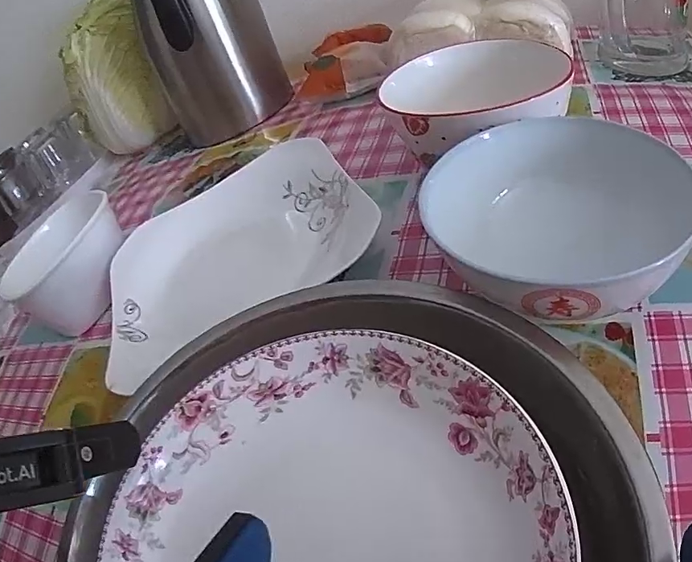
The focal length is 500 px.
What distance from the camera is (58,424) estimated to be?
28.4 centimetres

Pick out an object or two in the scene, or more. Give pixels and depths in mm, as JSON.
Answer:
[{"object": "metal basin", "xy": [632, 449], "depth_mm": 118}, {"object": "floral plate", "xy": [366, 554], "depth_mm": 156}]

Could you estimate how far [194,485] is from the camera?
20.0cm

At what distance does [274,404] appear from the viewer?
20.8cm

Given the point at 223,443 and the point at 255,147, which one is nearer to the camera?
the point at 223,443

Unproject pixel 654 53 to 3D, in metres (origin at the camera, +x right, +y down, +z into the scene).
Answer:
(0.241, -0.210, 0.330)

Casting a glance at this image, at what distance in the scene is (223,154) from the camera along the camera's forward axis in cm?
46.7

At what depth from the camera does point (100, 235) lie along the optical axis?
33.0 centimetres

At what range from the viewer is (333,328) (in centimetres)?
20.2

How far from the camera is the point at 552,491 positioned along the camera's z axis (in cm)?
12.3

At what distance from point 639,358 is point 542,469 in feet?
0.257

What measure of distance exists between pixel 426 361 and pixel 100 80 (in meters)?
0.526

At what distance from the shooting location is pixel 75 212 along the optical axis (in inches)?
15.00

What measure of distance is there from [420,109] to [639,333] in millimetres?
202

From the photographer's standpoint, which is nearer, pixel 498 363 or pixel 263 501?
pixel 498 363

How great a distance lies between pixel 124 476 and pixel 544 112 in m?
0.263

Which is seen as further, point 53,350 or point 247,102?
point 247,102

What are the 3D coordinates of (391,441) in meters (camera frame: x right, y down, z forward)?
(0.017, 0.061, 0.182)
